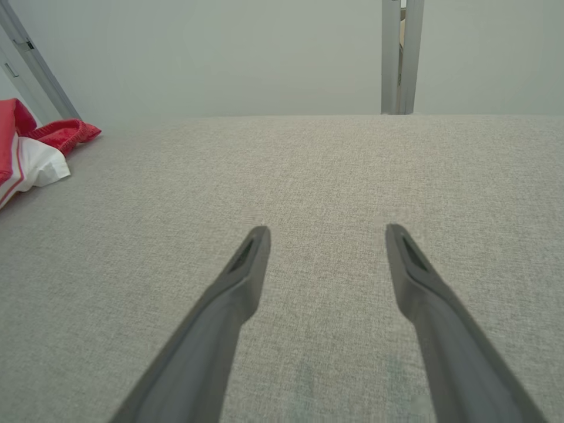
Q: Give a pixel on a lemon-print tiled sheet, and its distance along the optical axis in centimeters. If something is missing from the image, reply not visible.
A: not visible
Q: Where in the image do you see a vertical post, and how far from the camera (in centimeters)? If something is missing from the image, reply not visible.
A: (410,56), 57 cm
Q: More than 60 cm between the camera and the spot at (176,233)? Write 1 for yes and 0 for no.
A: 0
